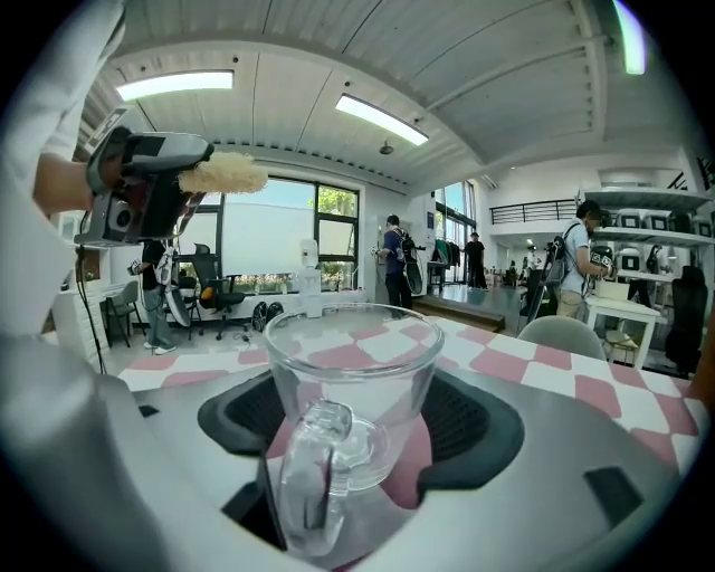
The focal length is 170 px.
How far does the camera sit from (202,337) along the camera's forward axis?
1.73 m

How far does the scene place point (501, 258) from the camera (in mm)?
5773

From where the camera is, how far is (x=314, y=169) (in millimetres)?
2684

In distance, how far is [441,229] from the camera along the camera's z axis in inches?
184.06

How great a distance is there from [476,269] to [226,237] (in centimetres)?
628.2

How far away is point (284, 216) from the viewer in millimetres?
2901

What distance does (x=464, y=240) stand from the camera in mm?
5330

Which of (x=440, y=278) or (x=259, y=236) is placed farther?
(x=440, y=278)

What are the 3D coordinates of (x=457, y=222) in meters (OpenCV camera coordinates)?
(3.469, -2.062, 5.018)

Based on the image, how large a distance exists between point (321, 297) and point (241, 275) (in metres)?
1.48

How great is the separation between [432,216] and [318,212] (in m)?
3.08

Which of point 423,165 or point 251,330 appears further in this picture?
point 423,165

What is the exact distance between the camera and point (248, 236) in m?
2.64

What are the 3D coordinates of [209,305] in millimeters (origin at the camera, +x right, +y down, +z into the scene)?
(-1894, 284, 1798)

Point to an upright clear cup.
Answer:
(351,351)

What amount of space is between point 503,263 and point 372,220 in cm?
661.9

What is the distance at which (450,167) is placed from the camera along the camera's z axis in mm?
2557

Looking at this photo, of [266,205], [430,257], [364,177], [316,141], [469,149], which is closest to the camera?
[469,149]
